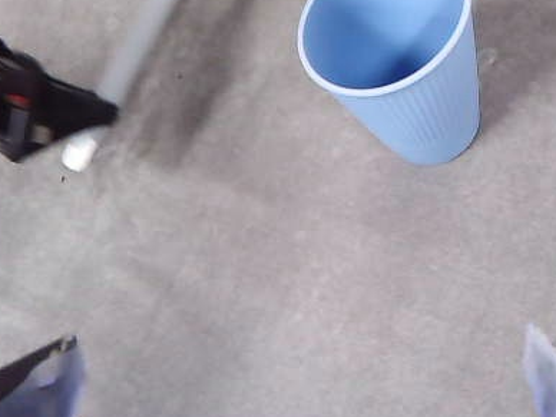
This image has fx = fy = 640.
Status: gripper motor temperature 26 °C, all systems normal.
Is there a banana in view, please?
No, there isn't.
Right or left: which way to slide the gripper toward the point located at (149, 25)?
Left
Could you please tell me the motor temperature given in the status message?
The gripper motor temperature is 26 °C.
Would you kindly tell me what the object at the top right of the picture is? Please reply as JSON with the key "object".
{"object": "light blue cup or bin"}
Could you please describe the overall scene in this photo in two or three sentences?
The photo looks down on a mottled grey-brown surface that is mostly bare. A light blue container stands near the top, and a blurry black object and a pale rod-like object are at the upper left. Parts of what appear to be gripper fingers show at the lower corners.
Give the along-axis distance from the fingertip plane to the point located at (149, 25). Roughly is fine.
Approx. 43 cm
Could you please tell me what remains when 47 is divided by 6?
The remainder when 47 is divided by 6 is 5.
